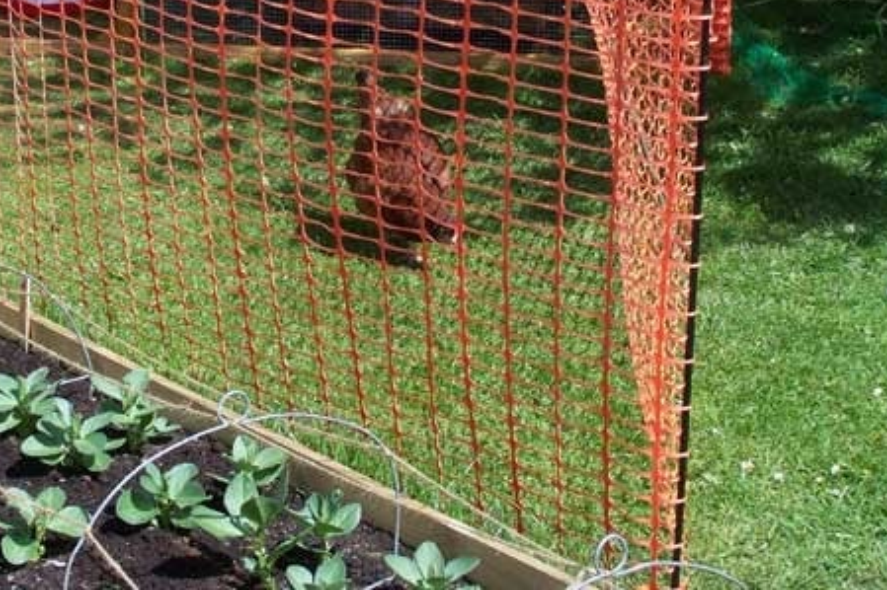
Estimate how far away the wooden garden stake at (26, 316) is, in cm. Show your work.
Endpoints: (25, 275), (28, 348)
Real size ≈ 19.6 cm
Size in pixels = √((28 - 25)² + (348 - 275)²) = 73 px
Focal length ≈ 1640 px
Depth = focal length × real size / size in pixels = 1640 × 19.6 / 73 = 440.3 cm
